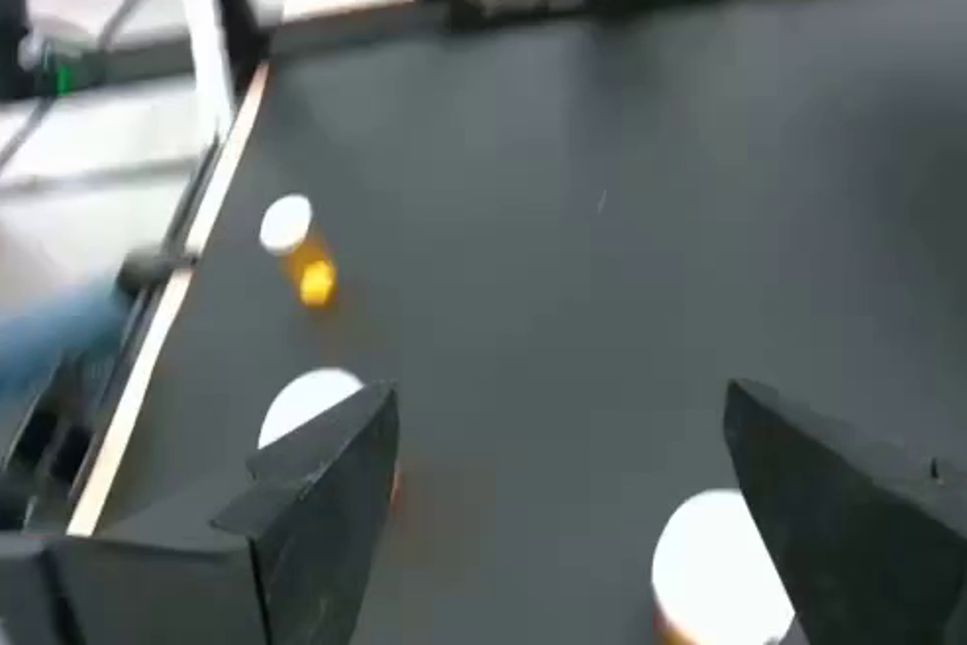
Operator: Which way is the white cap seen at [720, 565] from the fingertips, left or right, and how far?
Robot: right 6 centimetres
Operator: Forward gap along the gripper's pointing direction between gripper tips and the white cap seen at [720, 565]?
Robot: about 7 centimetres
Operator: Check the wrist cam and decide if the hand goes up or down to aim at the white cap seen at [720, 565].
Robot: down
